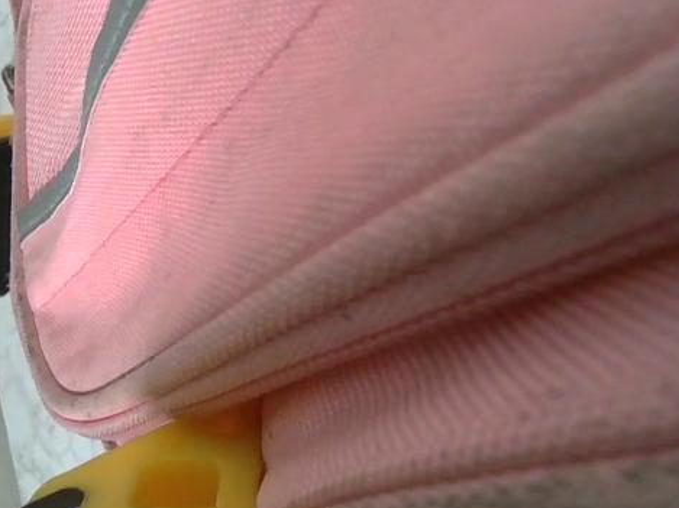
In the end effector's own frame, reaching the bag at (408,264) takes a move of 1.3 cm right, 4.3 cm up and 2.0 cm back.
